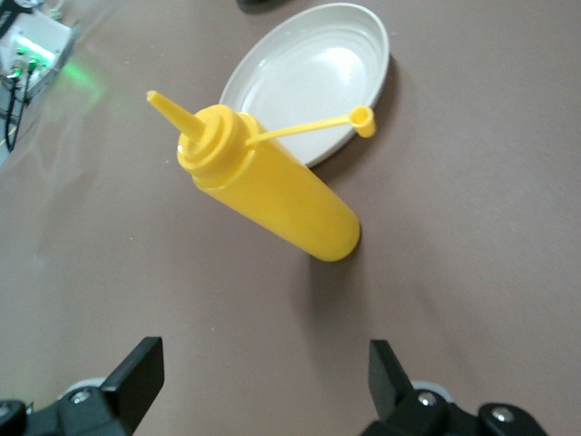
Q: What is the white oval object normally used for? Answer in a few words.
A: Serving food
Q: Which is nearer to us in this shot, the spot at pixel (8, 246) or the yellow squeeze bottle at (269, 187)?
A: The yellow squeeze bottle at (269, 187).
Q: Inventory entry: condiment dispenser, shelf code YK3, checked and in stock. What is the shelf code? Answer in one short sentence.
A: The shelf code is YK3.
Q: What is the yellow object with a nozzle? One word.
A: Bottle
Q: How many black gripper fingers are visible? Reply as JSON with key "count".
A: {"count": 2}
